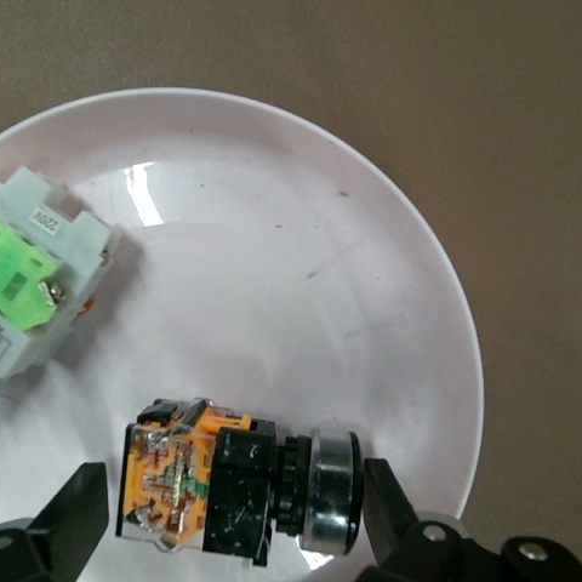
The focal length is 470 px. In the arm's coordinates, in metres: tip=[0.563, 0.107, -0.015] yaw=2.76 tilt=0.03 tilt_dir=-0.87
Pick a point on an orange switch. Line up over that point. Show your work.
Orange switch: pixel (240, 481)
Where the gripper would land: (237, 473)
Error right in the picture ≈ 0.004 m
Error up in the picture ≈ 0.014 m
Picture right, in the arm's axes = (cos(yaw), sin(yaw)) = (cos(2.76), sin(2.76)) = (-0.928, 0.372)
Picture up, in the arm's axes = (-sin(yaw), cos(yaw)) = (-0.372, -0.928)
Move = error right × picture right + error up × picture up = 0.004 × (-0.928, 0.372) + 0.014 × (-0.372, -0.928) = (-0.009, -0.012) m
New position = tip + move = (0.563, 0.107) + (-0.009, -0.012) = (0.554, 0.095) m
Distance to move = √((-0.009)² + (-0.012)²) = 0.015 m
Already lined up (within 0.02 m)? 0.015 < 0.02, so yes
